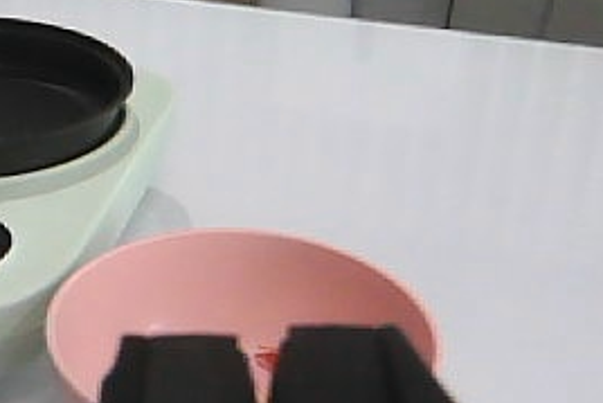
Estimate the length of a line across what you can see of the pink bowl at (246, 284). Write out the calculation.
Physical span ≈ 12.9 cm
Edges: (47, 323), (423, 308)
Span in pixels = √((423 − 47)² + (323 − 308)²) = 376 px
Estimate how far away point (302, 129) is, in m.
0.683
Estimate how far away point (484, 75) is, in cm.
80.2
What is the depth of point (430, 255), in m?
0.546
